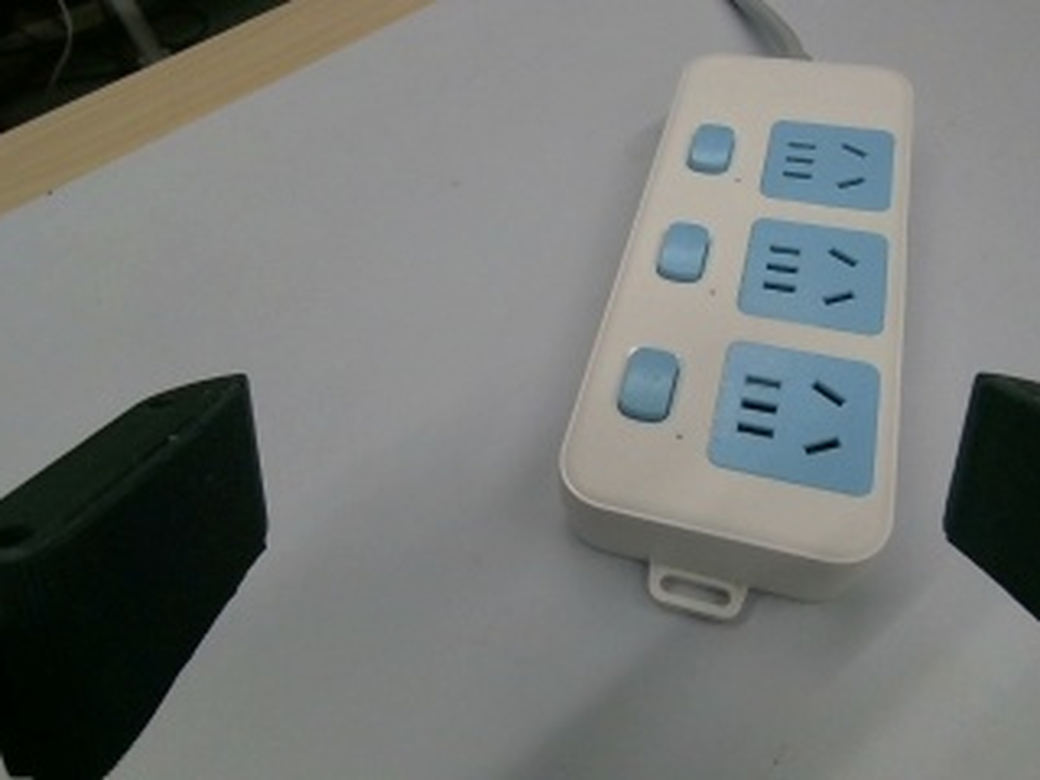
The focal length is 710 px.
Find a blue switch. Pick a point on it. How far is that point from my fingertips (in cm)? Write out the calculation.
Where the fingertips would meet: at (615, 403), depth ~ 11.2 cm
Blue switch: at (648, 388), depth ~ 16.3 cm
Forward = object depth - fingertip depth = 16.3 - 11.2 = 5.1 cm
Right of the fingertips ~ 1.2 cm
Down from the fingertips ~ -0.2 cm
Straight-line distance = sqrt(forward**2 + right**2 + down**2) = sqrt(5.1**2 + 1.2**2 + (-0.2)**2) = 5.2 cm
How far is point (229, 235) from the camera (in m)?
0.250
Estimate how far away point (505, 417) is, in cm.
19.9
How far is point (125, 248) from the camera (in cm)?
25.1
